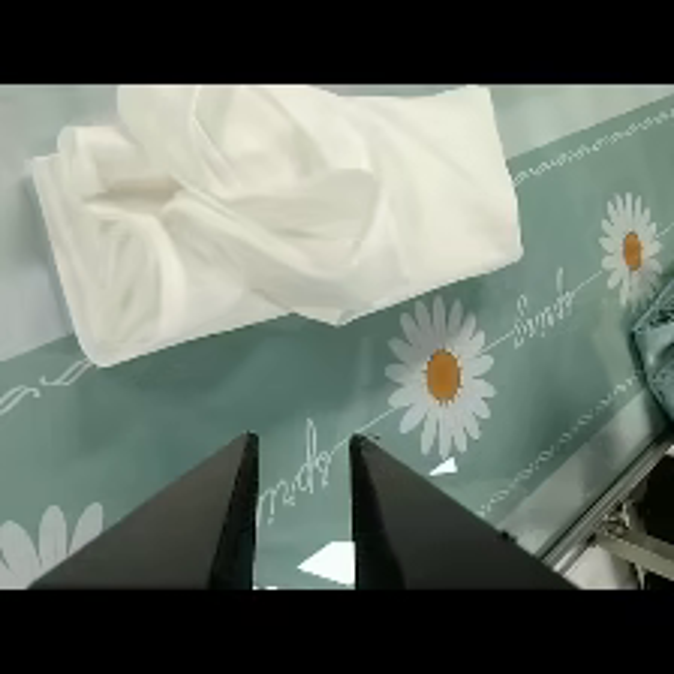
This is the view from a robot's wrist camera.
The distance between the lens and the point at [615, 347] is 0.69 m.
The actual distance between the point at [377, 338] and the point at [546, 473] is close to 0.22 m.
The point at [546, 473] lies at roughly 0.61 m from the camera.
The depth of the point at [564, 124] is 0.66 m.
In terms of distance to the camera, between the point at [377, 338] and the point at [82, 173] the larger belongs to the point at [377, 338].
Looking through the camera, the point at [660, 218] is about 0.77 m away.
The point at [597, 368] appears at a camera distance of 0.67 m.
